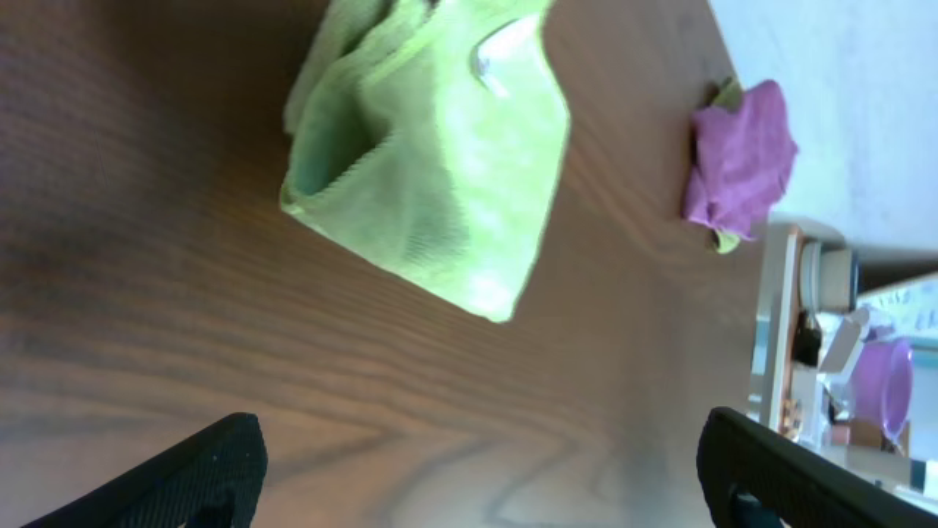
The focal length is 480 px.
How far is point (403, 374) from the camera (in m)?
0.24
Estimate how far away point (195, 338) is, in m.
0.17
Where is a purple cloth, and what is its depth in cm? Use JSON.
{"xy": [748, 148], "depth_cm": 55.7}
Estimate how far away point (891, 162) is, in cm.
85.9
